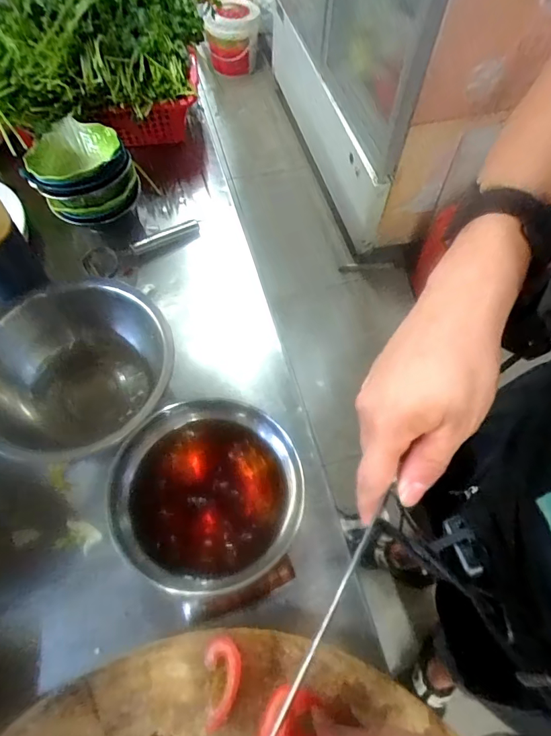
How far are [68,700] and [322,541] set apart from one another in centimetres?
25.4

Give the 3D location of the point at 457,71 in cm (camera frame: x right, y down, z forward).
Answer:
(46.4, -75.2, 118.0)

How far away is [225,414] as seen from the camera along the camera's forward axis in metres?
0.472

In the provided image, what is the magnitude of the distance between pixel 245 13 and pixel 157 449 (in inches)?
87.65

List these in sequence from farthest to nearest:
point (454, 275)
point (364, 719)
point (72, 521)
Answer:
point (72, 521)
point (364, 719)
point (454, 275)

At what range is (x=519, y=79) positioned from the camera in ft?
4.033

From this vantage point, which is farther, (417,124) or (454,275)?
(417,124)

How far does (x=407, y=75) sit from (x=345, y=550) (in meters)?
1.171

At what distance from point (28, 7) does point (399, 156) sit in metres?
0.975

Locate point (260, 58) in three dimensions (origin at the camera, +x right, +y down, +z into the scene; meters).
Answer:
(-0.071, -1.449, 2.179)

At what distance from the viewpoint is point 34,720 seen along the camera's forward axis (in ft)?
1.127

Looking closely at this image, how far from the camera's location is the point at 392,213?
4.820 ft

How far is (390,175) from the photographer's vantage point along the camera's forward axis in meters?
1.386

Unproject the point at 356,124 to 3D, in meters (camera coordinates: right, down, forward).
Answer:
(0.228, -0.685, 1.305)

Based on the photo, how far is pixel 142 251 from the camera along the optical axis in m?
0.636

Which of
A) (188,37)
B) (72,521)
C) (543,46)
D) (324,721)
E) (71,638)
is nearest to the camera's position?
(324,721)

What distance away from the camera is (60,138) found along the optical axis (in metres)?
0.621

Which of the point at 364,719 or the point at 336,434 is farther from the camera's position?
the point at 336,434

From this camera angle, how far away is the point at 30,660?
1.408 feet

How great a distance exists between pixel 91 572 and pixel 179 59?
70.2cm

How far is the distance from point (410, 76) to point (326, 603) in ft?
4.036

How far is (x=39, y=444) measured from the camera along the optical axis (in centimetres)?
50.7

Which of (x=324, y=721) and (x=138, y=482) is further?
(x=138, y=482)
